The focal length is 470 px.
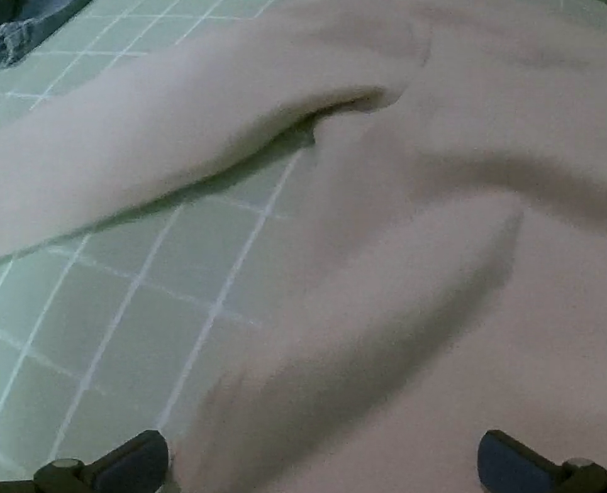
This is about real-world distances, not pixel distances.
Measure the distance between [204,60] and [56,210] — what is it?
0.410 ft

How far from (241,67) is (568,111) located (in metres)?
0.188

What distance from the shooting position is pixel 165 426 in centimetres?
15.7

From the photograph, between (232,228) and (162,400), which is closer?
(162,400)

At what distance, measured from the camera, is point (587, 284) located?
0.167 metres

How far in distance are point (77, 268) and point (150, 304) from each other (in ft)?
0.149

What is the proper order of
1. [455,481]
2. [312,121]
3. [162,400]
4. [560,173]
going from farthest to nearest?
[312,121], [560,173], [162,400], [455,481]

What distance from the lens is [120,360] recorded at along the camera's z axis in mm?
172

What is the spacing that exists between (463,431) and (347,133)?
0.146m

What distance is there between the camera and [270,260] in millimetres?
190

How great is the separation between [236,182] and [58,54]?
0.217 m

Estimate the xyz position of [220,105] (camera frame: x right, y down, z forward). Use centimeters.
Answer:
(-4.5, -7.7, 24.2)

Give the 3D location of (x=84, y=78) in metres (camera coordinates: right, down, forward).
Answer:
(-0.146, -0.117, 0.276)

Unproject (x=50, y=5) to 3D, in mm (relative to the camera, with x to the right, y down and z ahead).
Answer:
(-222, -223, 331)

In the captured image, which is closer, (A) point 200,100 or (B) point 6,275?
(B) point 6,275

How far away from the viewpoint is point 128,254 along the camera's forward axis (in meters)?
0.198

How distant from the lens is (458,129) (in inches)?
8.69

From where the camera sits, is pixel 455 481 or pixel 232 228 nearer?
pixel 455 481

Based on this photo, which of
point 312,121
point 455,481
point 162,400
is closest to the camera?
point 455,481

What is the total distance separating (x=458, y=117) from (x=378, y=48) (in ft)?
0.235

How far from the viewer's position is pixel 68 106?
0.859ft

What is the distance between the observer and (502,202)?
19.5 centimetres

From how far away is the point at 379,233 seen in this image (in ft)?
0.630
